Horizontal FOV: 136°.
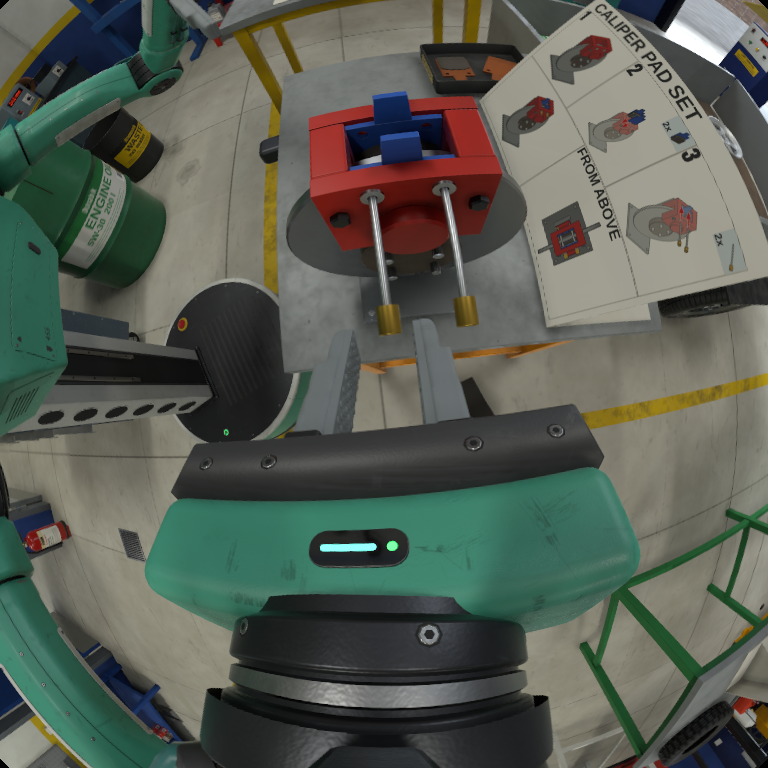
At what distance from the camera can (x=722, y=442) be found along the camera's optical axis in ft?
3.209

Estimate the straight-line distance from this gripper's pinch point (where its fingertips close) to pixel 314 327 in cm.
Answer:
28.4

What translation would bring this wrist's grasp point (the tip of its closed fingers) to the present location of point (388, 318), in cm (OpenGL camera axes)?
(0.2, 1.3, -0.6)

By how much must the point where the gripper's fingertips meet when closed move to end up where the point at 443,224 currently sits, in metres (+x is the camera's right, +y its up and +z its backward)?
(0.037, 0.079, -0.023)

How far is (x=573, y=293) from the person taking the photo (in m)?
0.339

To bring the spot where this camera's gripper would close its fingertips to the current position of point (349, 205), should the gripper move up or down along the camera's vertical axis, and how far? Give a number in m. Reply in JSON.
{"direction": "up", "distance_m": 0.085}

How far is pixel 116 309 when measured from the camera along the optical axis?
4.380ft

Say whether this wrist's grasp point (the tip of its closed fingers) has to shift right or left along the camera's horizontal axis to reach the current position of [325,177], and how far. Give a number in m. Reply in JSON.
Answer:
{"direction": "left", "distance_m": 0.034}

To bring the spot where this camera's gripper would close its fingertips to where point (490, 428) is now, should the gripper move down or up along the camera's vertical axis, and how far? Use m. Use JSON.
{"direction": "down", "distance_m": 0.032}

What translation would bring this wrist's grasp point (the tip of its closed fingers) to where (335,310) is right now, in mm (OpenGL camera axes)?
(-66, 77, -259)

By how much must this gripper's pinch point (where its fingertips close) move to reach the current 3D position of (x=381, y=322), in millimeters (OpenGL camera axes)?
(-2, 11, -8)

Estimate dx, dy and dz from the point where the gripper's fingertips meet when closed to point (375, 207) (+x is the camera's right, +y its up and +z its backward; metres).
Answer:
(-0.006, 0.078, -0.001)

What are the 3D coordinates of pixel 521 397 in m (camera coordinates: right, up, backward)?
(0.504, -0.050, -1.114)

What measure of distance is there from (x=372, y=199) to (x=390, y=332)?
79 mm

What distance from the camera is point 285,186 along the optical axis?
0.433 metres

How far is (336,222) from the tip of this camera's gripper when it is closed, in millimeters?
86

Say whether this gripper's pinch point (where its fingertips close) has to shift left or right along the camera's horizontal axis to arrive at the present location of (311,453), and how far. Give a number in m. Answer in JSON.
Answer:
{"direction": "left", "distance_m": 0.019}

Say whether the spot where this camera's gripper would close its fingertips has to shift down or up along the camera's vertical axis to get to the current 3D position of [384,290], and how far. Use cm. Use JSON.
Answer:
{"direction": "up", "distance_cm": 2.9}
